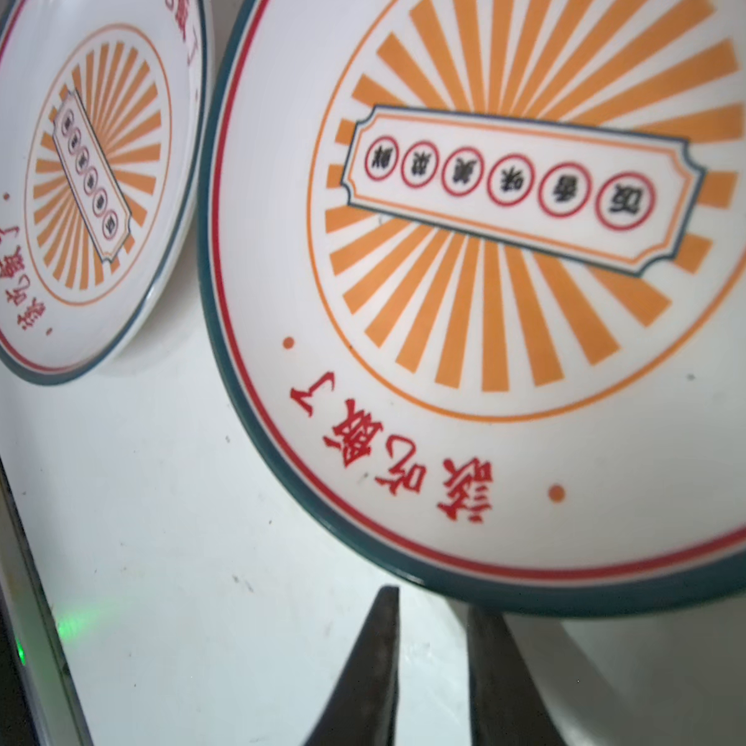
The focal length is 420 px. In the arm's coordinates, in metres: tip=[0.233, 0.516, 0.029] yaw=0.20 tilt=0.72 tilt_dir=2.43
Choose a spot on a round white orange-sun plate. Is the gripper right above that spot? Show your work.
Round white orange-sun plate: at (615, 257)
Where the gripper would land: (451, 584)
Gap right in the picture: about 0.041 m
Gap up in the picture: about 0.071 m
Picture right, in the arm's axes = (cos(yaw), sin(yaw)) = (cos(0.20), sin(0.20)) = (0.980, 0.199)
Picture up, in the arm's axes = (-sin(yaw), cos(yaw)) = (-0.199, 0.980)
Move = gap right * picture right + gap up * picture up = 0.041 * (0.980, 0.199) + 0.071 * (-0.199, 0.980) = (0.026, 0.078) m
New position = tip + move = (0.233, 0.516) + (0.026, 0.078) = (0.259, 0.594) m
Distance to move = sqrt(0.026^2 + 0.078^2) = 0.082 m
Lined up (within 0.02 m)? 0.082 >= 0.02, so no
